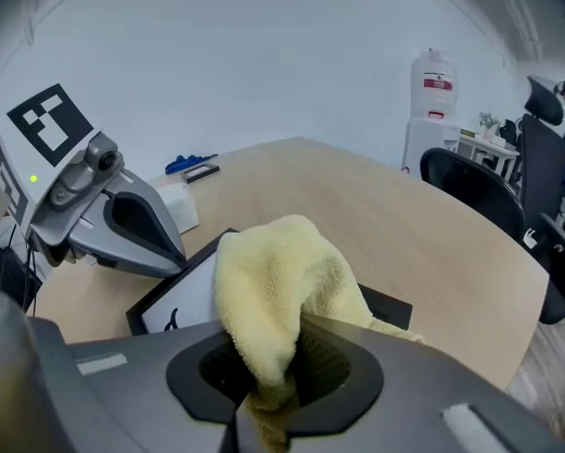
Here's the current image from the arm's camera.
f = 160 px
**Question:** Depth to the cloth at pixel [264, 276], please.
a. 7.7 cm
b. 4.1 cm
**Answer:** a

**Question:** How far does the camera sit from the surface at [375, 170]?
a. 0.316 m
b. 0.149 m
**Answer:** a

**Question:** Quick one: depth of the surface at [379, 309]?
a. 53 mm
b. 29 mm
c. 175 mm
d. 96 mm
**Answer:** d

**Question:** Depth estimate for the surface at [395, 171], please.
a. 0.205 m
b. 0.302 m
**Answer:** b

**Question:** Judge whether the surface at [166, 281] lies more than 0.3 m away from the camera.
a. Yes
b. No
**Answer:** b

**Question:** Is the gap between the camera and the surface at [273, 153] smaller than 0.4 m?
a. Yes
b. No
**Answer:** b

